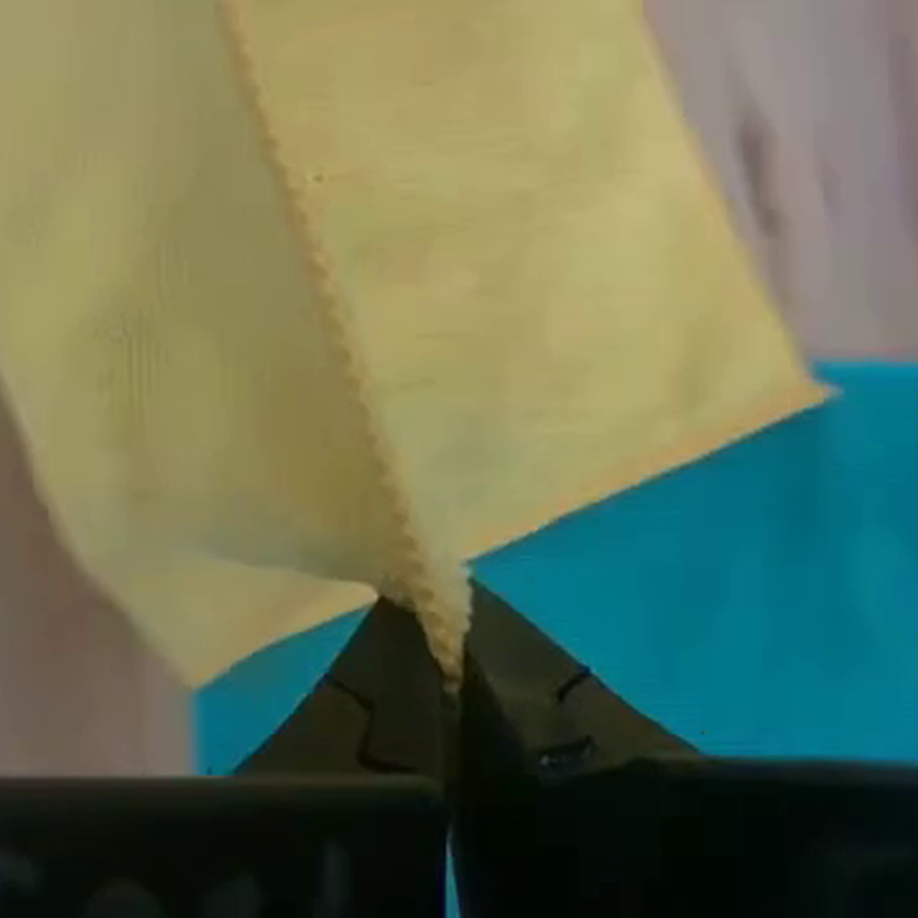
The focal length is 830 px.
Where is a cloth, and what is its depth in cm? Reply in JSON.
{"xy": [376, 317], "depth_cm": 19.4}
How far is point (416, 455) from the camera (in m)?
0.194
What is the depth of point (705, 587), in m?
0.206
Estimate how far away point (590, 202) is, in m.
0.205
